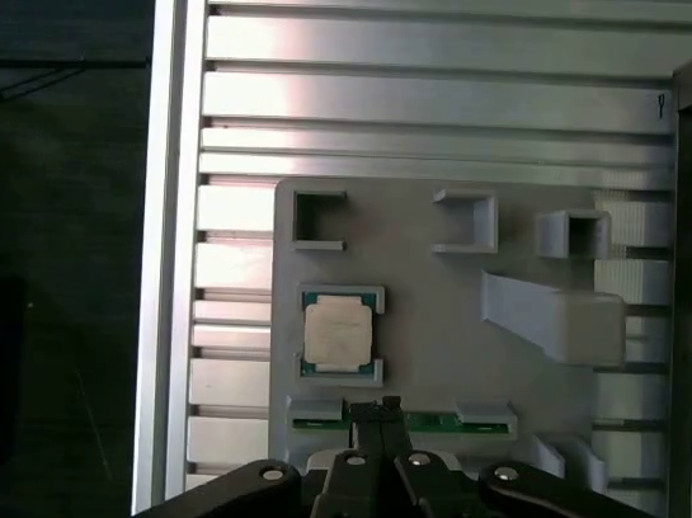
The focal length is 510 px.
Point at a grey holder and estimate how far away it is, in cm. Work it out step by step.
Position in the image: (568, 234)
Opposite edges: (537, 234), (610, 234)
Apparent span = 610 - 537 = 73 px
Actual span ~ 4.5 cm
Distance = focal length * actual span / apparent span = 510 * 4.5 / 73 = 31.4 cm
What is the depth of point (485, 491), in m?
0.103
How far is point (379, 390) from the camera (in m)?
0.339
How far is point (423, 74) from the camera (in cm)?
35.3
